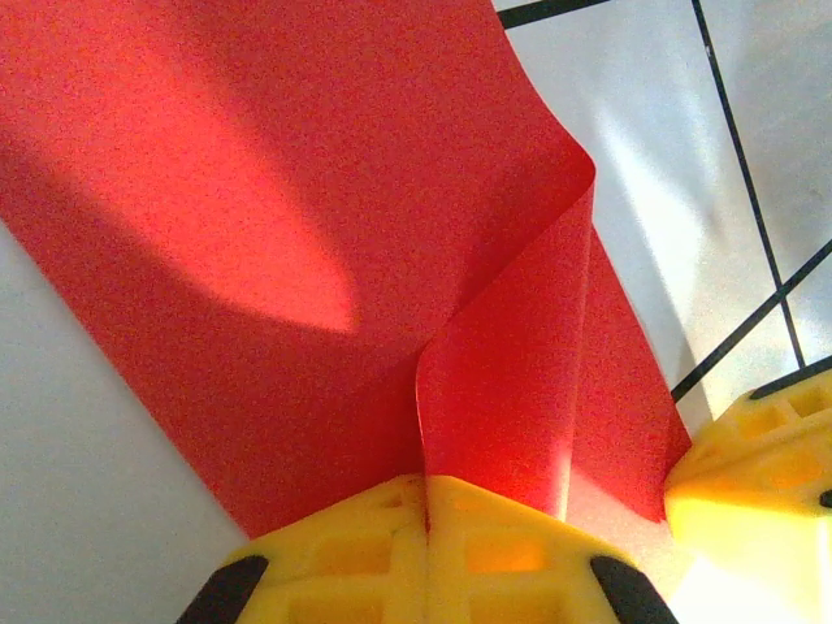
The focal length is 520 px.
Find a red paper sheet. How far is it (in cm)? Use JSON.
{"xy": [264, 194], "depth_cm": 8.4}
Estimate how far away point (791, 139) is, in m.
0.17
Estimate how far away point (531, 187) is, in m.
0.11
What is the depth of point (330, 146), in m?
0.09
